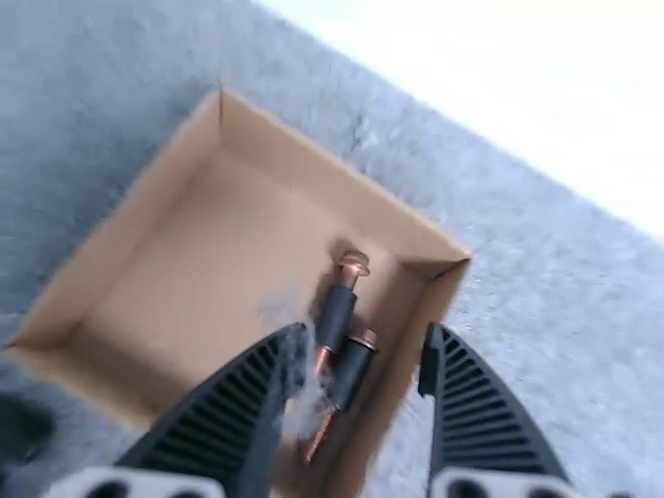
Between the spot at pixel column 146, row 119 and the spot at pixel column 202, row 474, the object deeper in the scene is the spot at pixel column 146, row 119.
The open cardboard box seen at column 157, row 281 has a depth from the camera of 25.9 cm.
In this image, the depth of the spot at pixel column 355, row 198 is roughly 26.3 cm.
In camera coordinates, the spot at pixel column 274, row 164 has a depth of 27.7 cm.
